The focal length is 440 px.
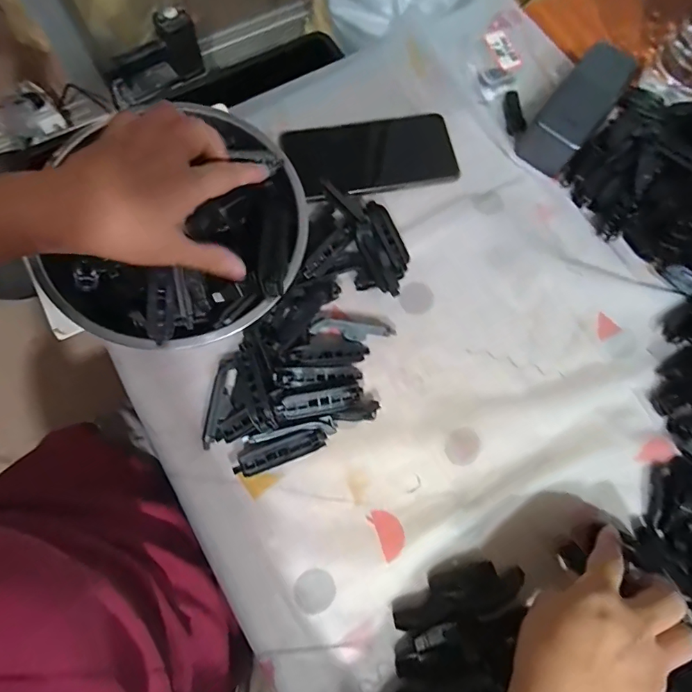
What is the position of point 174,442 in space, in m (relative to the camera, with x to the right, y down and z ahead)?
(-0.145, 0.081, 0.374)

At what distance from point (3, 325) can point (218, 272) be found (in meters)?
0.882

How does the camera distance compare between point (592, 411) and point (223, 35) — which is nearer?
point (592, 411)

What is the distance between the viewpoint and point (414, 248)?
421 mm

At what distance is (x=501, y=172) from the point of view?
442mm

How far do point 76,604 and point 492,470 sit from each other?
0.992 feet

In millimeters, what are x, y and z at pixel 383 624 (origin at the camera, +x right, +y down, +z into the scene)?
(29, 216, 342)

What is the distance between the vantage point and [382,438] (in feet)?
1.246

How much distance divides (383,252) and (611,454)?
0.263 m

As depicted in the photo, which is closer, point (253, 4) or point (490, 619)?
point (490, 619)

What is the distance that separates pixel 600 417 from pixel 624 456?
0.124 ft

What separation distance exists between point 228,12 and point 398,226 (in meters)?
1.193

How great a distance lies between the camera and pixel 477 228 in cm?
42.8

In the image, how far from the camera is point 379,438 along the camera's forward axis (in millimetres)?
379

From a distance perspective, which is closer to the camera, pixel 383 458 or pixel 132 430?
pixel 383 458

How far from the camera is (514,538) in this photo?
0.362 m

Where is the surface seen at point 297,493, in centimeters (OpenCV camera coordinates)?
(-3.9, 12.1, 36.1)

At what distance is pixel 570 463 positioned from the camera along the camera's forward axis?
1.240ft

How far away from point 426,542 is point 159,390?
0.833 ft

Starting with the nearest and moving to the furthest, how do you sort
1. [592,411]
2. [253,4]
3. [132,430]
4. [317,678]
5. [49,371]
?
[317,678]
[592,411]
[132,430]
[49,371]
[253,4]

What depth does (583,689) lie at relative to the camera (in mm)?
256

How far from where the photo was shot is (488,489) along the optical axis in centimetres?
37.0

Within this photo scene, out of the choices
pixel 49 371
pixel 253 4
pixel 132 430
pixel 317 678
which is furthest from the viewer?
pixel 253 4
